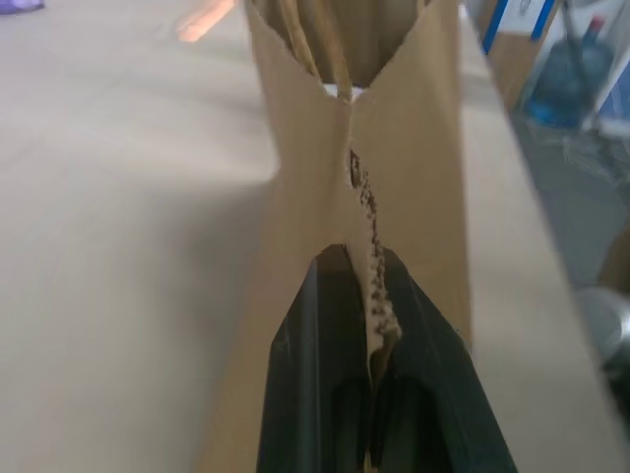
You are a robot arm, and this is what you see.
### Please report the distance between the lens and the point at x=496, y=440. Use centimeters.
Close to 5.6 centimeters.

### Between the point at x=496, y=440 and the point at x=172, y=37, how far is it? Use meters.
Best guess: 0.511 meters.

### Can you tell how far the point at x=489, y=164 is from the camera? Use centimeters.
It's roughly 30.3 centimeters from the lens.

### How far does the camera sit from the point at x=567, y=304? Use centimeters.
Somewhere near 21.1 centimeters.

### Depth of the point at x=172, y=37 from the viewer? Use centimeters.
About 45.1 centimeters.

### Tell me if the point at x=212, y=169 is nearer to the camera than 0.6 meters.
Yes.

